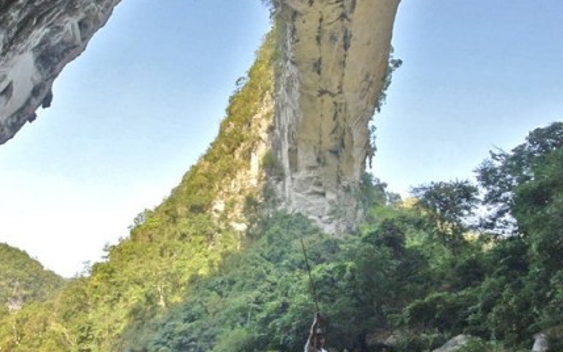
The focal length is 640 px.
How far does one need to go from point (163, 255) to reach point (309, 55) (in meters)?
21.7

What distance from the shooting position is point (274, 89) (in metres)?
53.6

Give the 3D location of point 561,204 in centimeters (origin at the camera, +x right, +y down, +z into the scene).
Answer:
(921, 99, 2300)

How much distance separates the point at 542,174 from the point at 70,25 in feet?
64.4

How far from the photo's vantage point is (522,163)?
31892 millimetres

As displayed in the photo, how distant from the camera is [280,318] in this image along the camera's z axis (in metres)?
32.6

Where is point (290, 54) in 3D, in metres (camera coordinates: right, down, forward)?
(0.49, -8.66, 47.08)

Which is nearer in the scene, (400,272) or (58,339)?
(400,272)

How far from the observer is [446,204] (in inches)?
1305

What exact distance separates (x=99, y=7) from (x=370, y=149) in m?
34.4

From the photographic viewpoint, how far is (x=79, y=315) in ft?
186

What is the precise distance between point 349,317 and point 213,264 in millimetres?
21519

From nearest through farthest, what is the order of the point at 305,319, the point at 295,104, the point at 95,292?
the point at 305,319
the point at 295,104
the point at 95,292

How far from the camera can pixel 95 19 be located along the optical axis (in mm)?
21289

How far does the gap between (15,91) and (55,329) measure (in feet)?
144

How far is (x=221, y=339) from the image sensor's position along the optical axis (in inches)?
1451

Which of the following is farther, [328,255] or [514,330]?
[328,255]

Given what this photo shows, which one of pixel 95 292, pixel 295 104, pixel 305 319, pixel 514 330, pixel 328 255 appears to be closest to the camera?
pixel 514 330

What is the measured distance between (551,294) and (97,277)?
140 feet

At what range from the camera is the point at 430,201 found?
3348 cm

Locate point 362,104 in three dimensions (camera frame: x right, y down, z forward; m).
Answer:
(5.75, -5.18, 48.65)

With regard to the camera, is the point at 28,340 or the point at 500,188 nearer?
the point at 500,188

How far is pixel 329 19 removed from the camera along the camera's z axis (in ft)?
145
